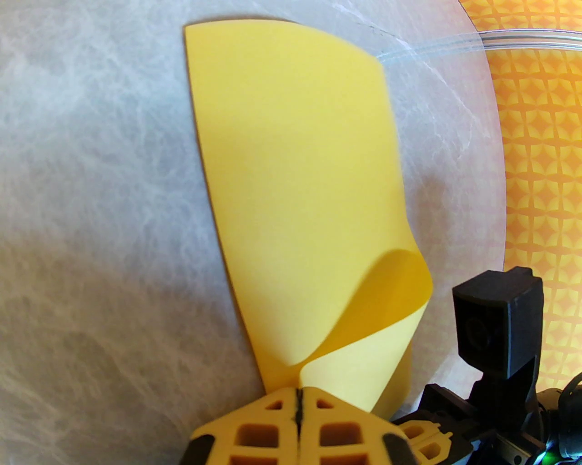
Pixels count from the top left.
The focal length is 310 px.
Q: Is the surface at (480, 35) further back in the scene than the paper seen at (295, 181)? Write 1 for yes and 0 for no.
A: 1
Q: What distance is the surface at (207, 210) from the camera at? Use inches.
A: 2.8 inches
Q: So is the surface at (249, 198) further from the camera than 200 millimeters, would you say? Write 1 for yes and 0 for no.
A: 0
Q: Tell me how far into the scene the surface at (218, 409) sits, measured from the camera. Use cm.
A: 7.7 centimeters
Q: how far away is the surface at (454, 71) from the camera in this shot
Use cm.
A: 21.4 centimeters
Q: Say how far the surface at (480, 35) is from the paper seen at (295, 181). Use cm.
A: 69.2 centimeters
